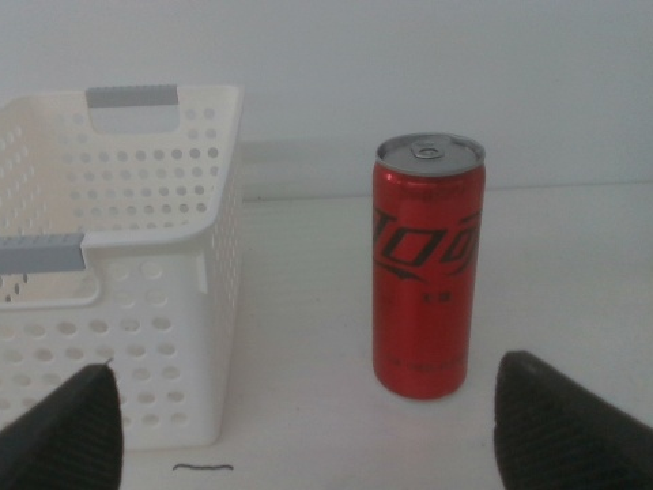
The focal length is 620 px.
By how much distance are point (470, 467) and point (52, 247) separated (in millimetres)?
235

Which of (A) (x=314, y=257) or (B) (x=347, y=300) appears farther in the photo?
(A) (x=314, y=257)

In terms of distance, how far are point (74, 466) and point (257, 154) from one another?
537 millimetres

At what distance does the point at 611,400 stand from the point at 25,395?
0.325 meters

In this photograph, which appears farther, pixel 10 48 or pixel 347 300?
pixel 10 48

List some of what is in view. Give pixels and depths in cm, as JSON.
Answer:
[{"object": "can", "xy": [425, 266], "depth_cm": 31.4}]

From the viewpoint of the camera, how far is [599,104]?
2.007 feet

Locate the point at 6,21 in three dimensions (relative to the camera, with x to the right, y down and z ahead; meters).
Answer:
(-0.283, -0.198, 0.532)

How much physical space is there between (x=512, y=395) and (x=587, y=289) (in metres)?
0.405

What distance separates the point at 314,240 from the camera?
1.836ft

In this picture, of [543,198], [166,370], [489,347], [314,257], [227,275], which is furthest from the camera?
[543,198]

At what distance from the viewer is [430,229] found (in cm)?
30.3

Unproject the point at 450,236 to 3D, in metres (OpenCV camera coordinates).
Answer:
(0.061, -0.004, 0.307)

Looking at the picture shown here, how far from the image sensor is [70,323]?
281 millimetres

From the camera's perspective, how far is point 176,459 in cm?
33.4

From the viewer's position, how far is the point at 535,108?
0.609 meters

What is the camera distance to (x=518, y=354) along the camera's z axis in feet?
0.383

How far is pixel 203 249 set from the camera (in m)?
0.268
